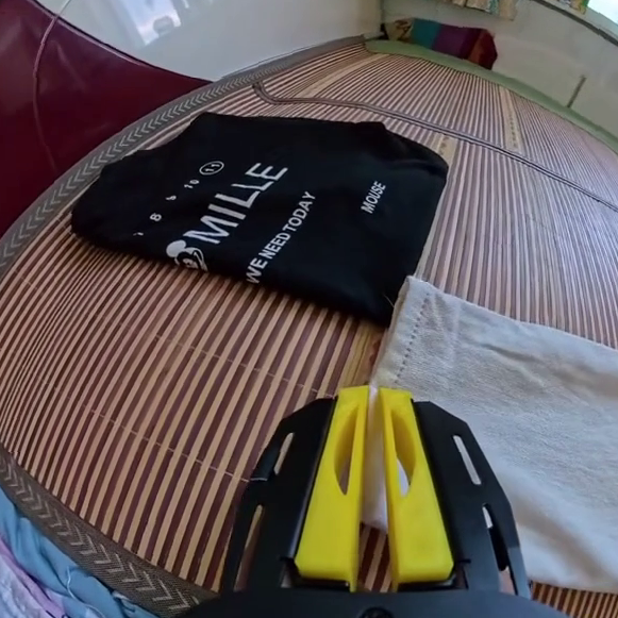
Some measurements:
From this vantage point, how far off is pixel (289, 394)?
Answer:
Roughly 239 millimeters.
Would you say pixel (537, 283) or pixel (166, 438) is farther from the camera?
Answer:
I think pixel (537, 283).
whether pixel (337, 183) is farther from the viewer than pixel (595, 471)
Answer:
Yes
